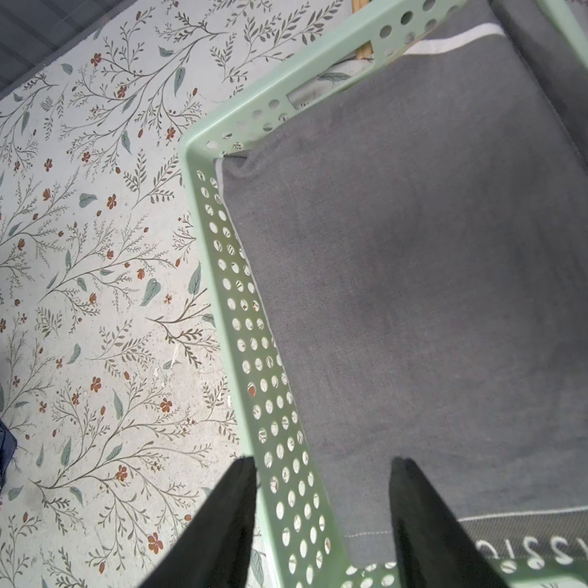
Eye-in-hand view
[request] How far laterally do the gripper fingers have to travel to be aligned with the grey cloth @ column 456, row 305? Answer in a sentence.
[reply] The side-to-side move that centers the gripper on the grey cloth @ column 456, row 305 is 7.1 cm right.
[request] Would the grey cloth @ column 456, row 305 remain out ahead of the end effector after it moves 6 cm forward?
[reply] yes
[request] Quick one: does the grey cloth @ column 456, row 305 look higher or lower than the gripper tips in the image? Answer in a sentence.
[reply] In the image, the grey cloth @ column 456, row 305 appears higher than the gripper tips.
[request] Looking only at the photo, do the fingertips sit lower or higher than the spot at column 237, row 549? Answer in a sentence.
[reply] In the photo, the fingertips appear higher than the spot at column 237, row 549.
